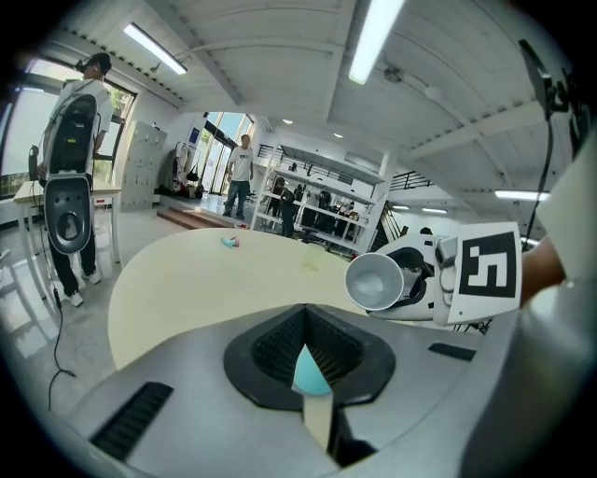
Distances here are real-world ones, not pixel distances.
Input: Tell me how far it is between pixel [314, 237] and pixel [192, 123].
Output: 4.84 meters.
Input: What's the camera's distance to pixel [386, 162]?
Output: 2.37 meters.
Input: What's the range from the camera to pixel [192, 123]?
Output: 2.85 meters.
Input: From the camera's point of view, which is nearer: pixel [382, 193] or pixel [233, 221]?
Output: Pixel [382, 193].
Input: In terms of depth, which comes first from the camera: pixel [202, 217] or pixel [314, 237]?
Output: Pixel [314, 237].
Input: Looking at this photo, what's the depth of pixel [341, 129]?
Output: 2.31 meters.
